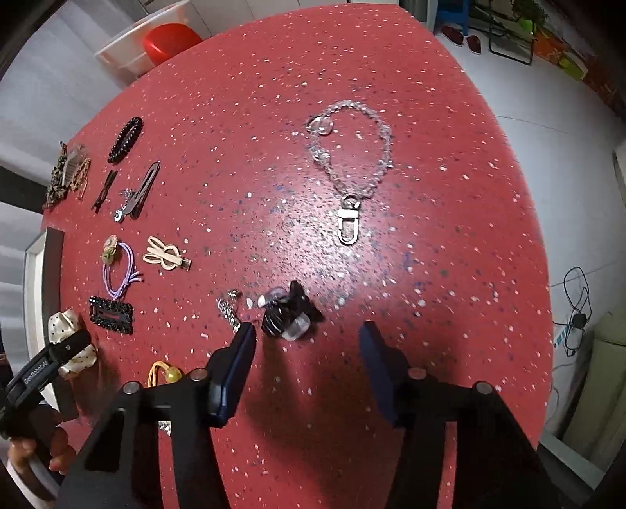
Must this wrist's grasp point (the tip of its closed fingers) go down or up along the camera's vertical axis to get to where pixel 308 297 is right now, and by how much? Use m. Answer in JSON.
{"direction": "up", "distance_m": 0.019}

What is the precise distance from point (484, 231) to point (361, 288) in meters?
0.093

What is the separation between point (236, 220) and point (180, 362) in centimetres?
11.3

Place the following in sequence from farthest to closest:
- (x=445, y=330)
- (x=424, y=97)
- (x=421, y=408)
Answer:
(x=424, y=97), (x=445, y=330), (x=421, y=408)

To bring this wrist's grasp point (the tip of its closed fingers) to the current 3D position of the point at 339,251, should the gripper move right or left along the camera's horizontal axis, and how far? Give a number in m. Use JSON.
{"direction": "right", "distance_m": 0.018}

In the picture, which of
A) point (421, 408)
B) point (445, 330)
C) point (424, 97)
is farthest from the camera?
point (424, 97)

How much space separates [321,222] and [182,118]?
19.0 cm

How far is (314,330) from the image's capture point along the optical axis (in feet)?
0.457

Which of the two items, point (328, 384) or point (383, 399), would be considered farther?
point (328, 384)

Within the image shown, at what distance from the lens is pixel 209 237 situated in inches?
6.32

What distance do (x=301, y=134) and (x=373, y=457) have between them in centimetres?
23.3

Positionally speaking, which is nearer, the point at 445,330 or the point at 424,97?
the point at 445,330

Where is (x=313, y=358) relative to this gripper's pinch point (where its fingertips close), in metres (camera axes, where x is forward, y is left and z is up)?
(0.008, -0.003, -0.017)

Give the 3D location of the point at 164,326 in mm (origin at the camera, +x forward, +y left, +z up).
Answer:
(160, 110, -45)

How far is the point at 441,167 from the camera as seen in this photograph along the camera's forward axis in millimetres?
136

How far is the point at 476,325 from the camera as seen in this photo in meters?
0.120

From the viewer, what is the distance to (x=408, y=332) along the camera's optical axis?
12.9 centimetres

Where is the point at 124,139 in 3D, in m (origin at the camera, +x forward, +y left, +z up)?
(0.207, 0.229, 0.162)

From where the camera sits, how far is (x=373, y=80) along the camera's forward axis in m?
0.155

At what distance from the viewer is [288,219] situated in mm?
151

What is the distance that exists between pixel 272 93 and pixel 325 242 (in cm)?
14.6

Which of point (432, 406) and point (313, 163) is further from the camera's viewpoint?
point (313, 163)

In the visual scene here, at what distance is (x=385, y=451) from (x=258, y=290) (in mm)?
138

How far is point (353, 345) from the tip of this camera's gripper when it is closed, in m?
0.028

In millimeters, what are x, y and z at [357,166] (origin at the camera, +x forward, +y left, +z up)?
(147, -34, 67)

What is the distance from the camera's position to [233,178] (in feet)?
0.536

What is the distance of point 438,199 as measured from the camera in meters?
0.134
